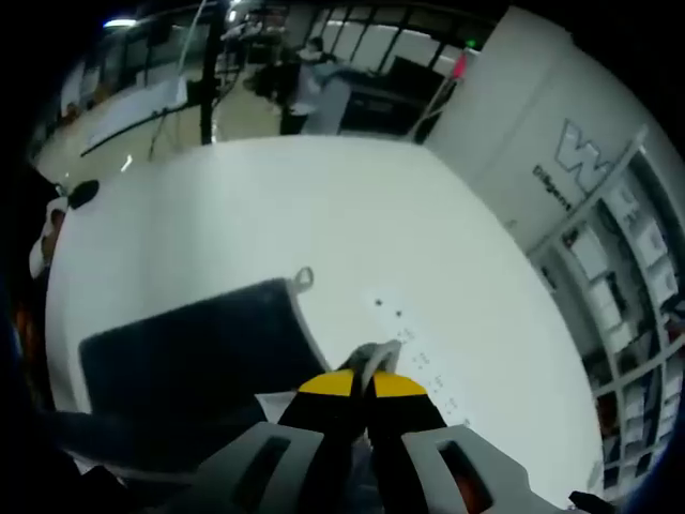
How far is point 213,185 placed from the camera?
0.33 metres

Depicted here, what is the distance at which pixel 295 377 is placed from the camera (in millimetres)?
210

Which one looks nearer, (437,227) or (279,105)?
(437,227)

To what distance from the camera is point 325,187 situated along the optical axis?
0.42 meters

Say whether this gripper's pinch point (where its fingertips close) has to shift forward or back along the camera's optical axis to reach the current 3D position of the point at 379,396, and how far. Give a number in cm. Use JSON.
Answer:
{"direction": "back", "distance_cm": 4.4}

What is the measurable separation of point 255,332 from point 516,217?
96.03 inches

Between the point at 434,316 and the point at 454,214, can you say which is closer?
the point at 434,316

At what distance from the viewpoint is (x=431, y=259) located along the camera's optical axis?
15.89 inches

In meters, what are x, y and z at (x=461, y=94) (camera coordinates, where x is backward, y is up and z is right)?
(-1.672, 1.795, 1.097)

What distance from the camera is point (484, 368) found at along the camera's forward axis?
307 millimetres

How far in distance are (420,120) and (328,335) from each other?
8.393 feet

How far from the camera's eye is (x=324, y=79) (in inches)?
61.97

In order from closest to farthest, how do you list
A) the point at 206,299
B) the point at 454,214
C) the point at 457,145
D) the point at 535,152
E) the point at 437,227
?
1. the point at 206,299
2. the point at 437,227
3. the point at 454,214
4. the point at 535,152
5. the point at 457,145

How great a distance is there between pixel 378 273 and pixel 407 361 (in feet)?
0.45

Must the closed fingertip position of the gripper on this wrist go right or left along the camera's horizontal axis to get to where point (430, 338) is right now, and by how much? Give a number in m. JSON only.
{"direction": "right", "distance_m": 0.097}

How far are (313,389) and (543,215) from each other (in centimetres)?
244.3

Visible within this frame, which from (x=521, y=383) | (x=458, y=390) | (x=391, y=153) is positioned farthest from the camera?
(x=391, y=153)

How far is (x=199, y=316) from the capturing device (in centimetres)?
20.7

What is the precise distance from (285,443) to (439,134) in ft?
8.88

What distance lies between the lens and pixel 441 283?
0.38 meters

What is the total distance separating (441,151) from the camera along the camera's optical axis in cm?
215.8

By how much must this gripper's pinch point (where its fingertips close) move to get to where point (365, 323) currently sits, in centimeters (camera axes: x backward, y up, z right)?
(-16.0, -1.9, 0.0)

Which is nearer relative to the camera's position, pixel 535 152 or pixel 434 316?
pixel 434 316

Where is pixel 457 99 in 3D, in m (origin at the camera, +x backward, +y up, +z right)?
(-1.735, 1.770, 1.064)

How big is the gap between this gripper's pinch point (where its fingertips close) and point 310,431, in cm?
7.4

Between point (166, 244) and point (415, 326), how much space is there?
0.38 meters

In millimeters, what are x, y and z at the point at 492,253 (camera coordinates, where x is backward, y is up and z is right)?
(-510, 34, 350)
